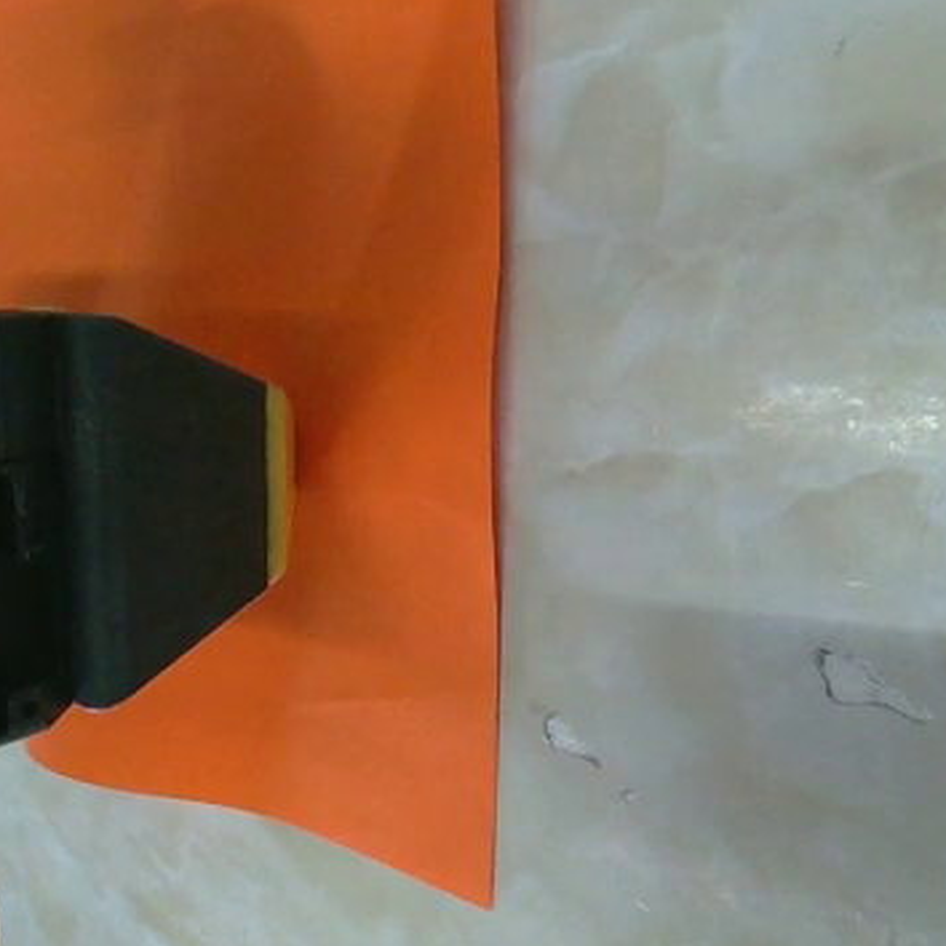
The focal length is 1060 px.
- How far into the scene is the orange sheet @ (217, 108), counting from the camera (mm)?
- 221 millimeters
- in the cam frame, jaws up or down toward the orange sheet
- up
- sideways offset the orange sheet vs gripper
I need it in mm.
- left by 60 millimeters
